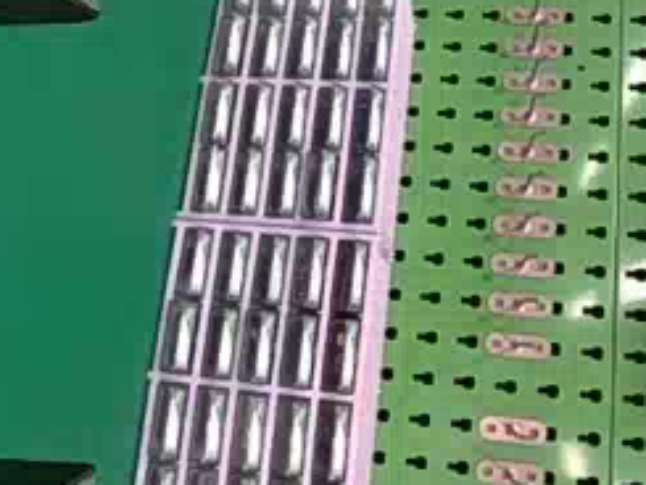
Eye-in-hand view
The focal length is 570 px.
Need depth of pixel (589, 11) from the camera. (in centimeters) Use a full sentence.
Relative to the camera, pixel (589, 11) sits at a depth of 73.7 centimetres.
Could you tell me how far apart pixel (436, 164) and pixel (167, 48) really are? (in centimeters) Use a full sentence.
The direct distance between pixel (436, 164) and pixel (167, 48) works out to 35.2 centimetres.
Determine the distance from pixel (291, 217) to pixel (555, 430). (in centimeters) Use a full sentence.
Between pixel (291, 217) and pixel (555, 430), the distance is 40.2 centimetres.
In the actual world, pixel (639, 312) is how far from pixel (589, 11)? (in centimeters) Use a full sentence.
Measured in 3D, the distance from pixel (639, 312) to pixel (589, 11) is 40.8 centimetres.
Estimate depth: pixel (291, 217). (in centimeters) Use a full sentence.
In camera coordinates, pixel (291, 217) has a depth of 60.3 centimetres.
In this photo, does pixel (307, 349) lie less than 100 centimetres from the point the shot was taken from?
Yes.
